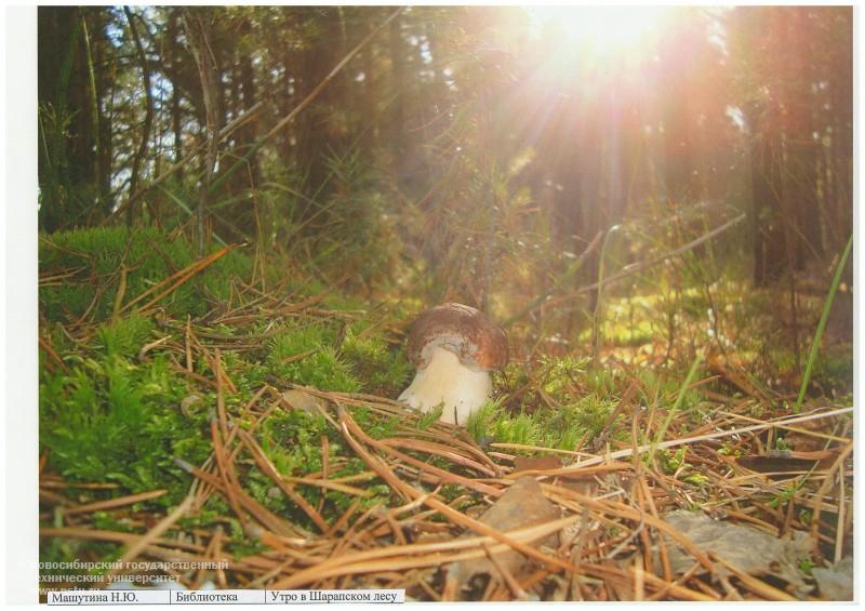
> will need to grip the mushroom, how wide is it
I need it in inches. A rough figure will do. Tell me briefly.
About 2 inches.
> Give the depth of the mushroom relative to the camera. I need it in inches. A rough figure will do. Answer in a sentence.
Its depth is about 16 inches.
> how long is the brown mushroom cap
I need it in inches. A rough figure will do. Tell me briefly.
Around 2 inches long.
